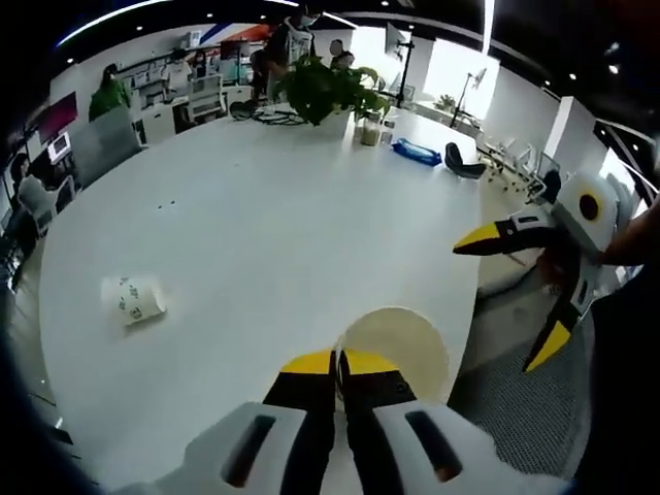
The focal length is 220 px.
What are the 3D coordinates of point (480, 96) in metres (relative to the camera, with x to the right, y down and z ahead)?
(3.258, -3.391, 3.194)

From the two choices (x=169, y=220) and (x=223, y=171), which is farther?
(x=223, y=171)

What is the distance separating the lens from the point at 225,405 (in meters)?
0.16

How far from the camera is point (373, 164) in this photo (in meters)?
0.58

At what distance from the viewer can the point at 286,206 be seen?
1.296ft

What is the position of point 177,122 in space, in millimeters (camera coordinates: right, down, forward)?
(-2007, -1590, 1886)

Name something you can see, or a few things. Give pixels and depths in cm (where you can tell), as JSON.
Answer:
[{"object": "top paper cup", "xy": [397, 344], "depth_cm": 11.8}, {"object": "stray cup", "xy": [134, 300]}]

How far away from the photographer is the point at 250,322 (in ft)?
0.78

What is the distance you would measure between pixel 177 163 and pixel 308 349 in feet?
2.09

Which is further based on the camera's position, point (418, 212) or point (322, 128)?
point (322, 128)

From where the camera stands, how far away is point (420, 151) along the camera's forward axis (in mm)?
663

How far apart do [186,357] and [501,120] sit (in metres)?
5.84

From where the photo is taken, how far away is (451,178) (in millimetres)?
608

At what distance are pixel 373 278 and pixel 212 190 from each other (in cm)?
37.8

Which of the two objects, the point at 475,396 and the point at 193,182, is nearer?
the point at 475,396

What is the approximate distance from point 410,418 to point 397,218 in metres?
0.40

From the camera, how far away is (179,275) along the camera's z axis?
26.2 cm

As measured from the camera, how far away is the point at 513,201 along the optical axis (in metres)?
2.62
